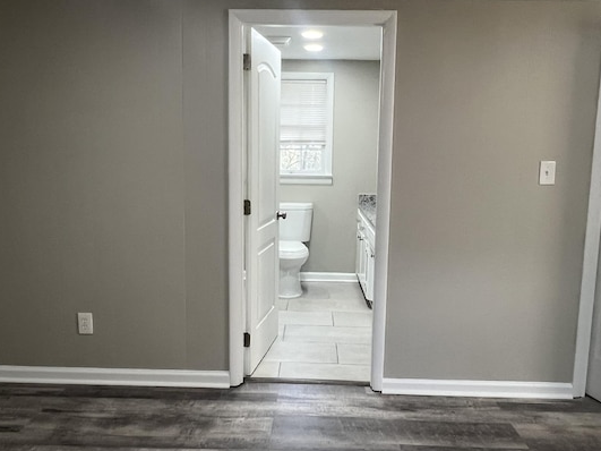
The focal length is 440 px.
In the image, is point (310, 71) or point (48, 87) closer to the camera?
point (48, 87)

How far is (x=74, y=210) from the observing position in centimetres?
246

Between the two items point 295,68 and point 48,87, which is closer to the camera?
point 48,87

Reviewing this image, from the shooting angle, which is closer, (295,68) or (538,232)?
(538,232)

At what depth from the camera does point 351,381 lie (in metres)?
2.62

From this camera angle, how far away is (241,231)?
8.10ft

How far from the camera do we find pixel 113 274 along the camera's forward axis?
251cm

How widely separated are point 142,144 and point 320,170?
2.37m

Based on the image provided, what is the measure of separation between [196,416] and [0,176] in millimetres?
1681

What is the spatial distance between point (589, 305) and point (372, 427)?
1.35m

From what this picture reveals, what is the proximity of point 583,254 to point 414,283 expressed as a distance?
915 mm

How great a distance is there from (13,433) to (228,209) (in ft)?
4.86

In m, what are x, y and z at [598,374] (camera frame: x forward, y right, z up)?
(2.40, 1.63, -0.81)

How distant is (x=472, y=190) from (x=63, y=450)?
7.71 ft

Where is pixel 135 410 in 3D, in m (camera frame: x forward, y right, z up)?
(2.34, -0.86, -0.96)

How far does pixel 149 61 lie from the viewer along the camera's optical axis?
2.33 metres

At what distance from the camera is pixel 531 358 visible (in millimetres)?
2454

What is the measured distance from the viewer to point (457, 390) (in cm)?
250

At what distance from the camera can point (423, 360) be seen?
2.49 meters

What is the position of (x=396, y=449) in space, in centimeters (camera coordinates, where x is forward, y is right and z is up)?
(205, 44, -103)

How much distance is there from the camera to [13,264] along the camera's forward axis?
2514 mm
